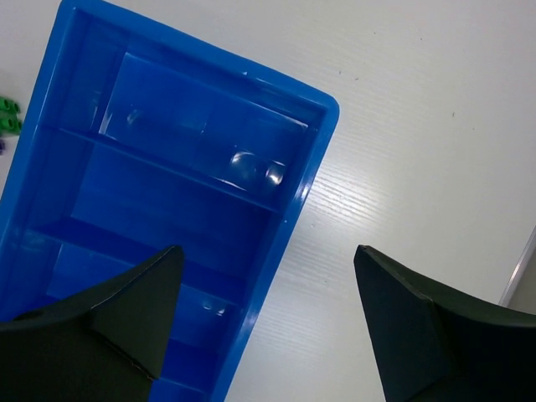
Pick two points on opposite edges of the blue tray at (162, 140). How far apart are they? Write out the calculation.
Real size ≈ 19.6 cm
Opposite edges: (16, 155), (279, 262)
Apparent size = √((279 - 16)² + (262 - 155)²) = 284 px
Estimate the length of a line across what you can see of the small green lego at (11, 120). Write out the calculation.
Real size ≈ 3.0 cm
Opposite edges: (11, 100), (11, 133)
Apparent size = 133 - 100 = 33 px
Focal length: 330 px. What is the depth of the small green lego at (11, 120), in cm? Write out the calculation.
Depth = focal length × real size / apparent size = 330 × 3.0 / 33 = 30.0 cm
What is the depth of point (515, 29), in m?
0.307
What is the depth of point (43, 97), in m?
0.219
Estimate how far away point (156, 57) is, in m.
0.275
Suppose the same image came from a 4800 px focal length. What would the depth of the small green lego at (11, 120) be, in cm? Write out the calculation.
Depth = focal length × real size / apparent size = 4800 × 3.0 / 33 = 436.4 cm
